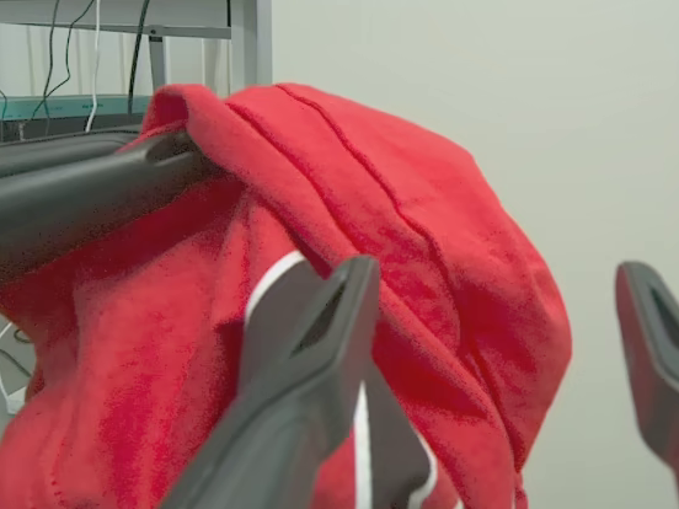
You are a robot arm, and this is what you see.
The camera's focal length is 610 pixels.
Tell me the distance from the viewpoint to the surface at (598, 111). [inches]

24 inches.

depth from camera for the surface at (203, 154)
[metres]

0.16 metres.

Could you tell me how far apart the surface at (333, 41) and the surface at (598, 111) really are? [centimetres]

36 centimetres.

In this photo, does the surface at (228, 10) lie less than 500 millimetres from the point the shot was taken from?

No.

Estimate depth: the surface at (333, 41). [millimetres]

808 millimetres.

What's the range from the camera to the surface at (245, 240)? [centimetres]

14 centimetres.

